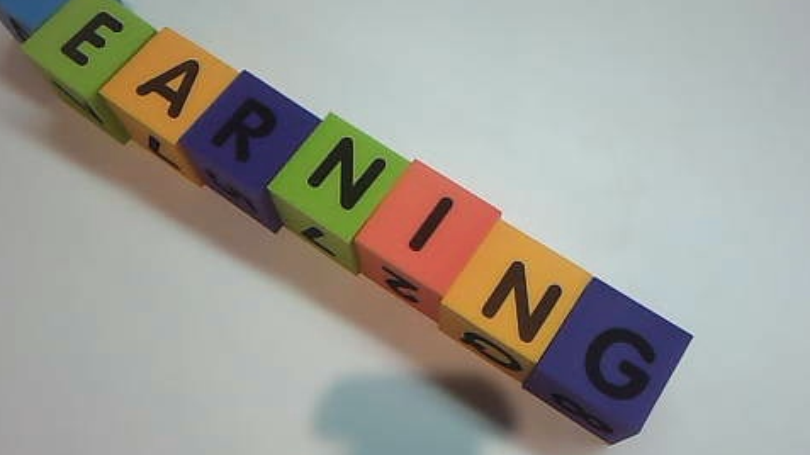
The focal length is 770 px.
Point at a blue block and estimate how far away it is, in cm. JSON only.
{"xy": [605, 369], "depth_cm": 33.6}
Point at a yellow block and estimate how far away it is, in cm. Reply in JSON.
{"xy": [515, 292], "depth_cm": 34.9}
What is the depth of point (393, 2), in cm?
46.4
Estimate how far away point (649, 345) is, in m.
0.339
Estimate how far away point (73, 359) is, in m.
0.393
